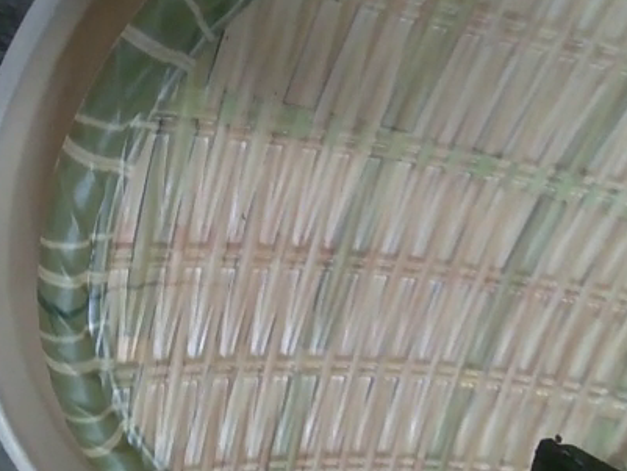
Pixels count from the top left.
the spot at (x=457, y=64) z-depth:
12.7 centimeters
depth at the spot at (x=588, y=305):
16.4 centimeters
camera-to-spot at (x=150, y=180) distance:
11.4 centimeters
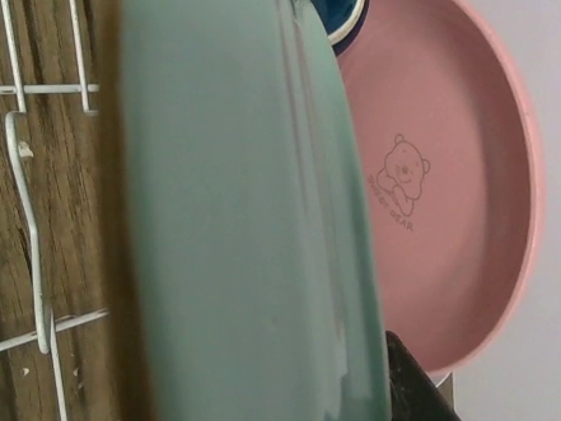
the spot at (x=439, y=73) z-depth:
21.3 centimeters
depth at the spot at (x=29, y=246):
24.9 centimeters
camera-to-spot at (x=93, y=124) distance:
26.0 centimeters
